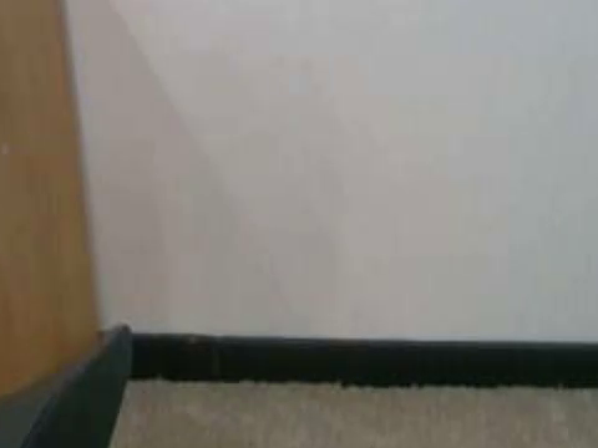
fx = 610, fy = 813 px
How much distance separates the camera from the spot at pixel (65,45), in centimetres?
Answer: 71.6 cm
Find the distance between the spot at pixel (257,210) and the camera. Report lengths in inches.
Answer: 30.0 in
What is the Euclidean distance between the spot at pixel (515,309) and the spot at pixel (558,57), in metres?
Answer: 0.243 m
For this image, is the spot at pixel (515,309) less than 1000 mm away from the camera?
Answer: Yes
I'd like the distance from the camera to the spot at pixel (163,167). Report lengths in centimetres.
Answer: 75.6 cm
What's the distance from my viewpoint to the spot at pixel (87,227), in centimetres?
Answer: 77.2 cm
